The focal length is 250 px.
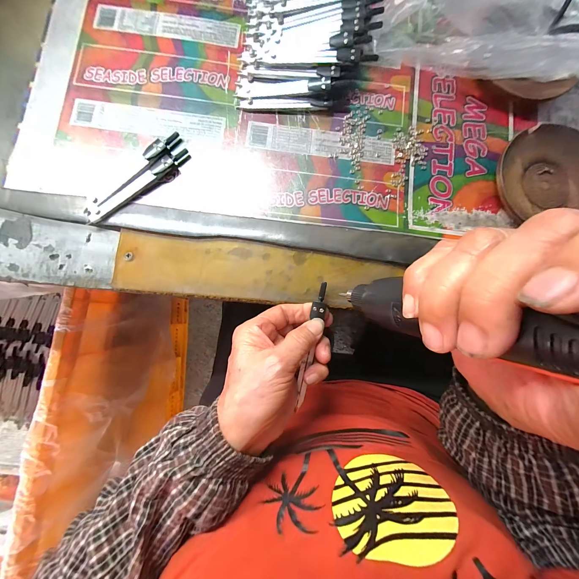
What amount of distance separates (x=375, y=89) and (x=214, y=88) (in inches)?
6.78

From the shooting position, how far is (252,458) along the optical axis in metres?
0.175

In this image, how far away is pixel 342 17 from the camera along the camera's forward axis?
0.245 meters

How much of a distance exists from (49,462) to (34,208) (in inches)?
13.08

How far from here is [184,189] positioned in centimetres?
24.9

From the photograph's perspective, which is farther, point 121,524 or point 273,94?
point 273,94

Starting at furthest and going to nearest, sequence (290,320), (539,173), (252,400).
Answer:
(539,173) > (290,320) > (252,400)

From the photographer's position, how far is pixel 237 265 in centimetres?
24.1

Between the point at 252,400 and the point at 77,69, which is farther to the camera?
the point at 77,69

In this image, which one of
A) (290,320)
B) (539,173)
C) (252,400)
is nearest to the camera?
(252,400)

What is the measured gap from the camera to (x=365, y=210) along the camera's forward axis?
0.249 metres

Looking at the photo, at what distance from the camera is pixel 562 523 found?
172mm

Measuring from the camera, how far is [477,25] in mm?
260

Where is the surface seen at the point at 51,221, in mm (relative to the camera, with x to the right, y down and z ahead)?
(-231, -66, 242)

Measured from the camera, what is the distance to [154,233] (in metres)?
0.237

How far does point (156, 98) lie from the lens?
0.260 metres

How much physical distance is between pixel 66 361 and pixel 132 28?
41.9 centimetres

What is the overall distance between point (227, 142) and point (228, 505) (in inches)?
12.44

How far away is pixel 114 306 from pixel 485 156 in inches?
22.91

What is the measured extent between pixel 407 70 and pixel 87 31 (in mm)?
344

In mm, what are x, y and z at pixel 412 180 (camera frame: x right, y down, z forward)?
(127, -113, 258)

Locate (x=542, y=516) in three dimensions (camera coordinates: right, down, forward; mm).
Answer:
(182, 163, 179)
